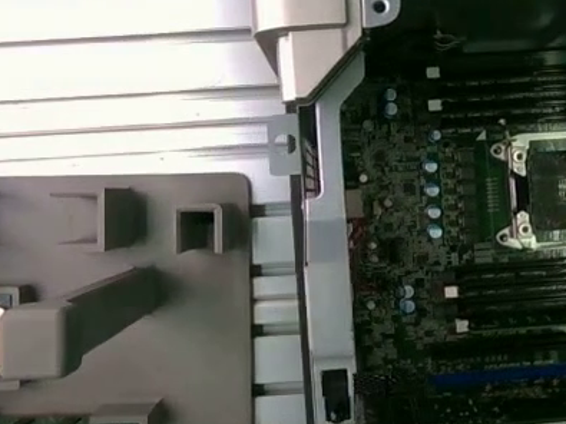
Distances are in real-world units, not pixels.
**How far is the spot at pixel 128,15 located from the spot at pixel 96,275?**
17.6 centimeters

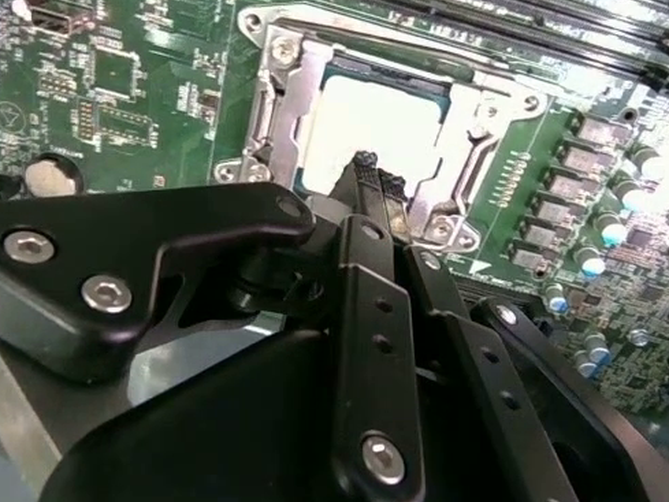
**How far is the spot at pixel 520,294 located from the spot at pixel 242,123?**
12.6 centimeters

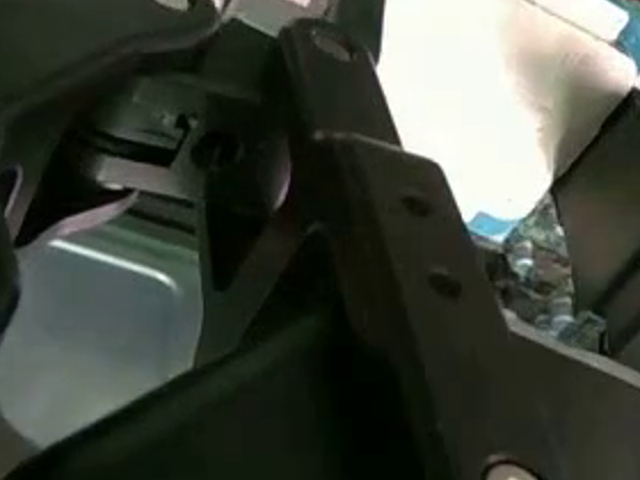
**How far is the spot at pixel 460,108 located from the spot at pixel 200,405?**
8.9 centimeters

